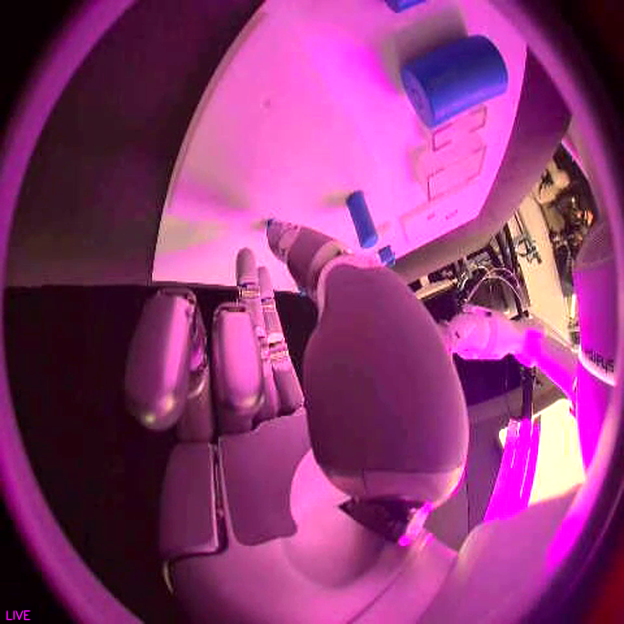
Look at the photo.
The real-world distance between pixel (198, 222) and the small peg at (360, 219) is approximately 13.3 centimetres.
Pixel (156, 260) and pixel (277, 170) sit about 13.9 centimetres from each other.
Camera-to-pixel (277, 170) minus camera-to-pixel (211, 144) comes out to 3.3 centimetres.
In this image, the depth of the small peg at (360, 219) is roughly 12.9 centimetres.
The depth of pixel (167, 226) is 10.9 centimetres.
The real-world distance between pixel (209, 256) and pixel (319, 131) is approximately 14.2 centimetres.
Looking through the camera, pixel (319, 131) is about 8.9 centimetres away.
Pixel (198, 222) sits 12.1 centimetres from the camera.
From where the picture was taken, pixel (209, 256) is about 16.6 centimetres away.
